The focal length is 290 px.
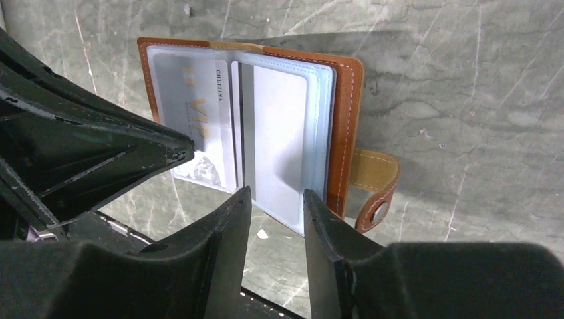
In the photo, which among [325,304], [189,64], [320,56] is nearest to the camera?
[325,304]

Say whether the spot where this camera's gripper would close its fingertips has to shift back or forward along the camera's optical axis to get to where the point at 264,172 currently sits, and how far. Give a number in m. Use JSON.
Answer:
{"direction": "forward", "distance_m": 0.022}

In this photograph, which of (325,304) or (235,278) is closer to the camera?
(325,304)

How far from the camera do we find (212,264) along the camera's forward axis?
2.86 inches

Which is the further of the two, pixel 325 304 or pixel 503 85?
pixel 503 85

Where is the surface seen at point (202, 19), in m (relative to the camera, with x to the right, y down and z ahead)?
(-0.050, -0.082, 0.170)

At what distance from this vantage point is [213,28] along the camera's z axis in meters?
0.17

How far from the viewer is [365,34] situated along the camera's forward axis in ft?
0.43

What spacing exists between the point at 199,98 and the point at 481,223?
6.62 inches

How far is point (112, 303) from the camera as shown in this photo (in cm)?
3.8

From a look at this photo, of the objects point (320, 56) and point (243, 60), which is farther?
point (243, 60)

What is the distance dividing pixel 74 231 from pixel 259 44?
409 millimetres

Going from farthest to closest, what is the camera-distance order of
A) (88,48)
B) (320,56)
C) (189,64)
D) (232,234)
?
(88,48) > (189,64) > (320,56) > (232,234)

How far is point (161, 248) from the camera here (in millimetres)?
71

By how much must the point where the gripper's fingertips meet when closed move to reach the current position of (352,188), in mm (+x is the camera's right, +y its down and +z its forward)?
(44, -1, 19)

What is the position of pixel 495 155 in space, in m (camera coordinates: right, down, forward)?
(0.093, -0.001, 0.128)

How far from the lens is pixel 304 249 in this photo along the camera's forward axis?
207 mm

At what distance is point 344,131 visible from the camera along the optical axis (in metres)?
0.13

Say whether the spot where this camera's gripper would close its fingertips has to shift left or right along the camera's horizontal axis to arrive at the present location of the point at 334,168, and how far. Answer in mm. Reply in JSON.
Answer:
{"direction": "right", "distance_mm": 28}

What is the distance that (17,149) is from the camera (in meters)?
0.13

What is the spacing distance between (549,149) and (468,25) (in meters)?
0.06

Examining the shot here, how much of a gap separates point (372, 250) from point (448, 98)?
9.0 cm

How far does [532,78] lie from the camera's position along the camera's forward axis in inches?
4.38

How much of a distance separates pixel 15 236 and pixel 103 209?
228mm

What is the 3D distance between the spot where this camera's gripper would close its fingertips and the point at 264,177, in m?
0.03

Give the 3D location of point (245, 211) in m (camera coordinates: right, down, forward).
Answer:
(-0.018, 0.023, 0.125)

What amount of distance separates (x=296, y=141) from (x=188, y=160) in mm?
83
